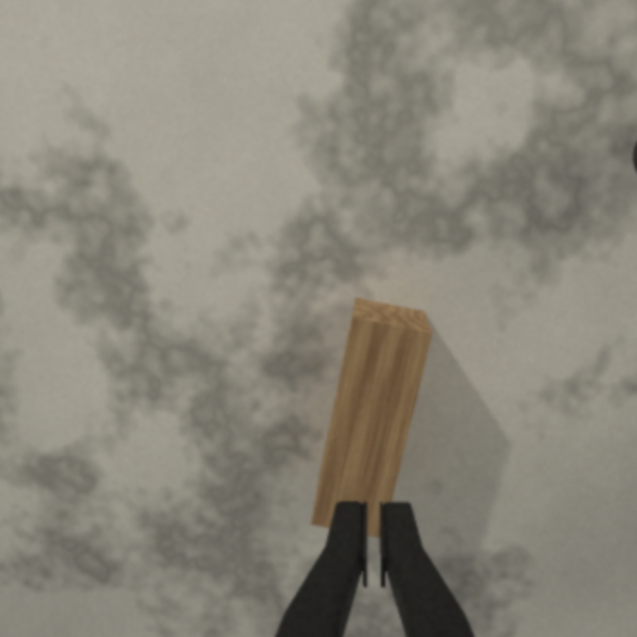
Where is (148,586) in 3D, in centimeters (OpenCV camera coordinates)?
(-8.6, 13.7, 29.4)

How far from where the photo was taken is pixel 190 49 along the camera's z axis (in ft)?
0.730

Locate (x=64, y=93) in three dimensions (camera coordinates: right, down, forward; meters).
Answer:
(-0.105, -0.093, 0.232)

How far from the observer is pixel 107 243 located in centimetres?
24.7

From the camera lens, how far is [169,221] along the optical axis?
0.242 metres

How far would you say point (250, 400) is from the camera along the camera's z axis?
26.1 cm

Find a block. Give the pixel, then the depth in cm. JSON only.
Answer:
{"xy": [372, 408], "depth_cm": 22.0}

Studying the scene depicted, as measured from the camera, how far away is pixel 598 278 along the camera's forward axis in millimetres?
231

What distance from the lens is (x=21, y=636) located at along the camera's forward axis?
310 millimetres

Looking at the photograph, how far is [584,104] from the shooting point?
0.213 metres

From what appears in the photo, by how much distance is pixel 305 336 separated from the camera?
0.822 feet
